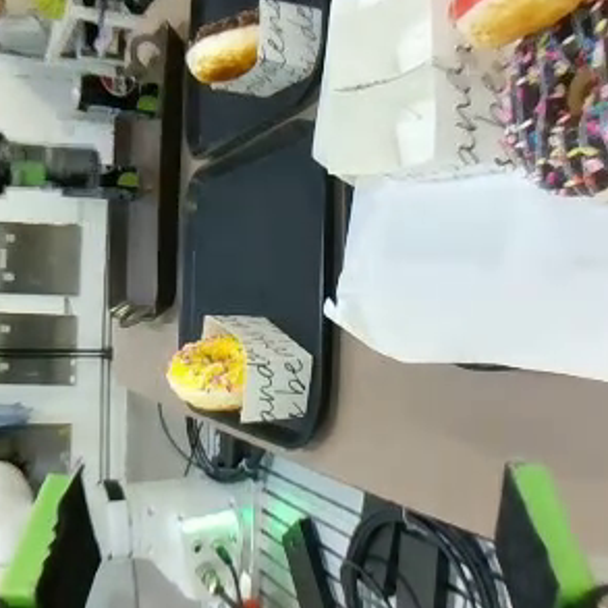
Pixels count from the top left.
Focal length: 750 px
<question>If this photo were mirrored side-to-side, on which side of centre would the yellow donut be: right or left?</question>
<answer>Right</answer>
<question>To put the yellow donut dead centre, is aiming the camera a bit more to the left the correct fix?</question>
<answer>Yes</answer>
